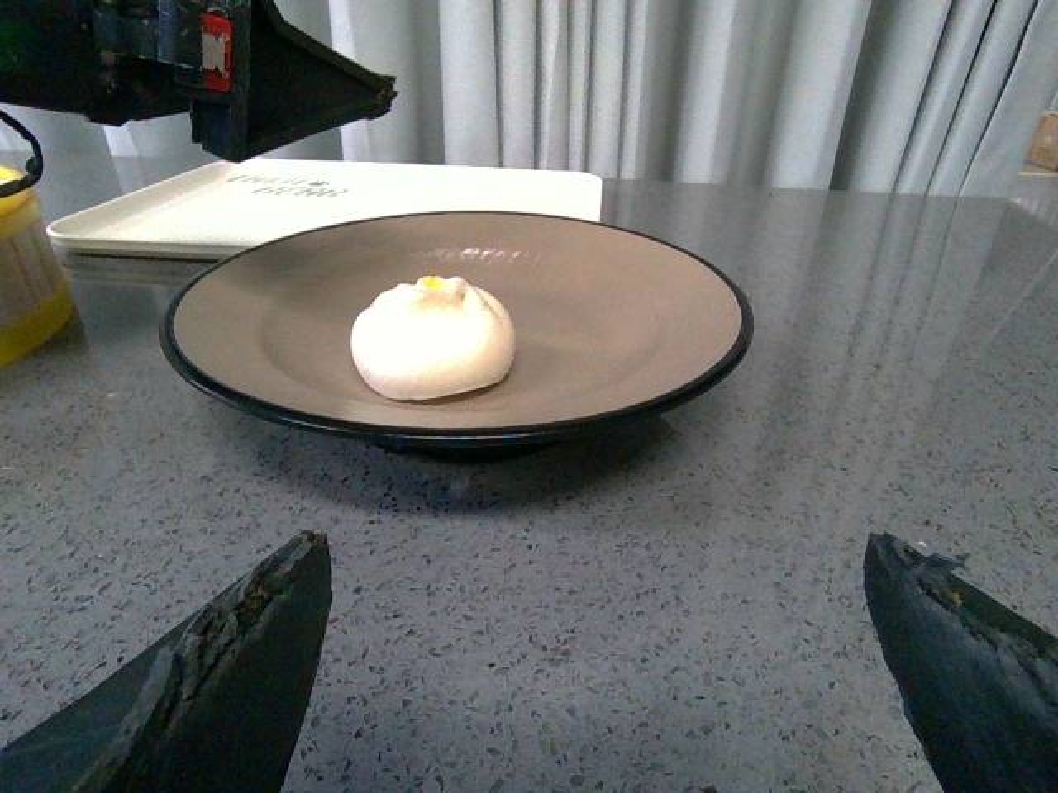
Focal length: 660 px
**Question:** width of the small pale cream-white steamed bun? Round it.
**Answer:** Something like 2 inches.

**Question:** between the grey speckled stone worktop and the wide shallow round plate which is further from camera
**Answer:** The wide shallow round plate is farther.

